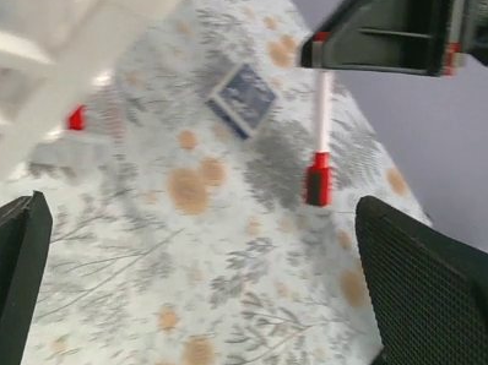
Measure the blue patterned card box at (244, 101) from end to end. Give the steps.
Actual size ≈ 6.4 cm
Edge pixels: (222, 80), (264, 120)
Size in pixels = √((264 − 222)² + (120 − 80)²) = 58 px
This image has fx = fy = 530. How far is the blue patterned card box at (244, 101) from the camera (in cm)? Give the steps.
Distance = focal length × actual size / size in pixels = 530 × 6.4 / 58 = 58.5 cm
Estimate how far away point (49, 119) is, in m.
0.32
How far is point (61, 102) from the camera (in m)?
0.30
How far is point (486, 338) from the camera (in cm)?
7.9
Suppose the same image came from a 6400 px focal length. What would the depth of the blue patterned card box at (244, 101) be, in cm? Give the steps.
Distance = focal length × actual size / size in pixels = 6400 × 6.4 / 58 = 706.2 cm
